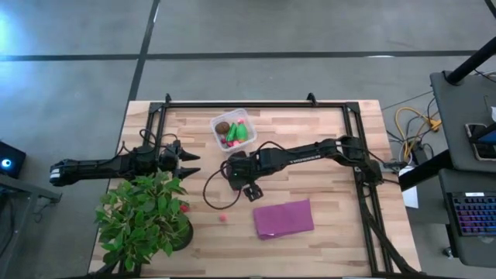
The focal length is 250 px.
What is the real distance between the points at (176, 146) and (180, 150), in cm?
2.3
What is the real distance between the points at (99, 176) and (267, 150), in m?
0.625
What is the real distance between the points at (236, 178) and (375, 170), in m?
0.492
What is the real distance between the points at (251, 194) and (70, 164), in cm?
62.2
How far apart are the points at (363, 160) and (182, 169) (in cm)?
59.2
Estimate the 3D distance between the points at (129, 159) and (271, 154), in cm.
50.1
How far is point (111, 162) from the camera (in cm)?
85.5
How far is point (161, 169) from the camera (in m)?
0.881
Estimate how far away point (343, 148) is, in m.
0.735
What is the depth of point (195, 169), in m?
0.907
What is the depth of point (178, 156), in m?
0.932
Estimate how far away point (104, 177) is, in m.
0.905
